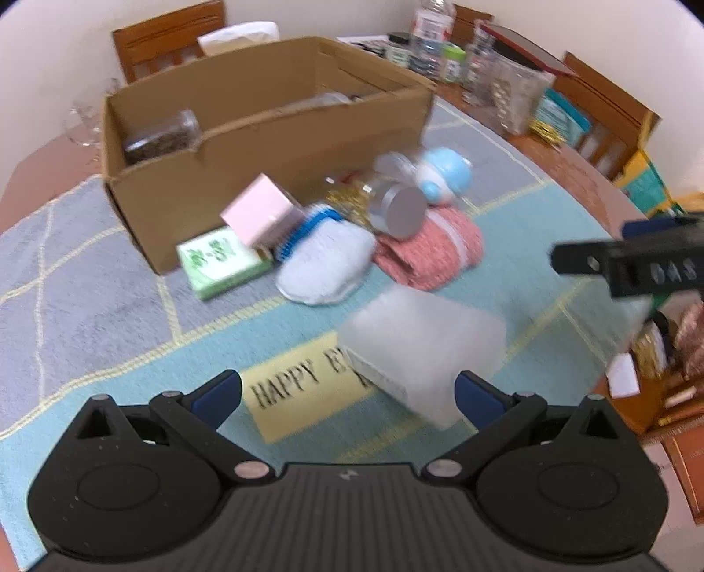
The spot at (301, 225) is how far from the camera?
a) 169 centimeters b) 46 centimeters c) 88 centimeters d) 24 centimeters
d

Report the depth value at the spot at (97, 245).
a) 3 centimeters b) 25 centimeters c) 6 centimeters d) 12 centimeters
b

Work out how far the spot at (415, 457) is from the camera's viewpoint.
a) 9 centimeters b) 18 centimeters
b

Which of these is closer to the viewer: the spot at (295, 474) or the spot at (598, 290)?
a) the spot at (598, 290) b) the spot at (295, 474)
b

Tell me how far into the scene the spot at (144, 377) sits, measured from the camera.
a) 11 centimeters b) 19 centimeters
b

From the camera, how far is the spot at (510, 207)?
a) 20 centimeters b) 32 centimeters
b

